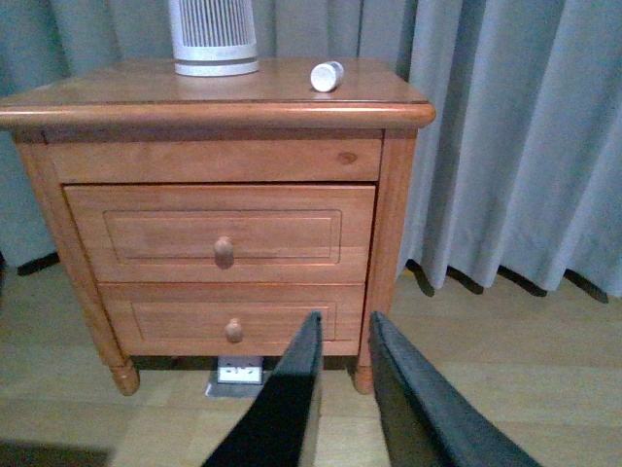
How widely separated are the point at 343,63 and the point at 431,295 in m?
0.570

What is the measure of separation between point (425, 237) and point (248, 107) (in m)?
0.629

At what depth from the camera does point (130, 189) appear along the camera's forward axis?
471 millimetres

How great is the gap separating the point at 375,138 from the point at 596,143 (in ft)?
1.853

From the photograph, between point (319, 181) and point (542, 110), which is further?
point (542, 110)

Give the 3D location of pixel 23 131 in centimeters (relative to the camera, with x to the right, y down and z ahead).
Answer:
(-32.2, -11.9, 42.9)

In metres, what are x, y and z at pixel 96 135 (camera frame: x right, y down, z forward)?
(-0.243, -0.116, 0.435)

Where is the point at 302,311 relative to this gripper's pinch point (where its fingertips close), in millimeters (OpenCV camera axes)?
(-21, 87, 477)

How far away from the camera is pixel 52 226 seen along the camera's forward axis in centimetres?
49.6

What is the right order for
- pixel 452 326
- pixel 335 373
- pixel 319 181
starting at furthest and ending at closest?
pixel 452 326, pixel 319 181, pixel 335 373

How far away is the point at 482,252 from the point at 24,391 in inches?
38.40

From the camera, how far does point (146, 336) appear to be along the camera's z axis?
607mm

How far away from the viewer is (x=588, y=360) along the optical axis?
30.37 inches

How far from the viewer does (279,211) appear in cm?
48.7

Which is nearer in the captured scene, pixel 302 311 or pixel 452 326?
pixel 302 311

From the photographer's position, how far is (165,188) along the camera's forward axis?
471 mm

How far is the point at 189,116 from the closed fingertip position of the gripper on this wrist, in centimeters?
37.3

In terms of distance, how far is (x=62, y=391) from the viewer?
27.59 inches

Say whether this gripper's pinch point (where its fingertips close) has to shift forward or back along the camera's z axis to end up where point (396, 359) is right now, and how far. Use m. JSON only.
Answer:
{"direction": "back", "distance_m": 0.025}

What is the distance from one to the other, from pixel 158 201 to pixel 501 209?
68.6 cm

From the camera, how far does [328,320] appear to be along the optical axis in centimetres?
58.7

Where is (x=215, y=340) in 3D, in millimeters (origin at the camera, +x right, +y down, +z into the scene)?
(-152, 161, 611)

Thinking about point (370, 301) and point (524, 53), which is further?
point (524, 53)

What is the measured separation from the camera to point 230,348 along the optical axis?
0.623 meters

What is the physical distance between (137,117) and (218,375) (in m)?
0.493

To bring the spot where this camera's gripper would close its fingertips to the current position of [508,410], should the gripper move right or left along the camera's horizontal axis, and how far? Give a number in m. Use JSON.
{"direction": "right", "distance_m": 0.340}

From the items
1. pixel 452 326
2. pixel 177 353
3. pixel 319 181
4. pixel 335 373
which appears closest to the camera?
pixel 335 373
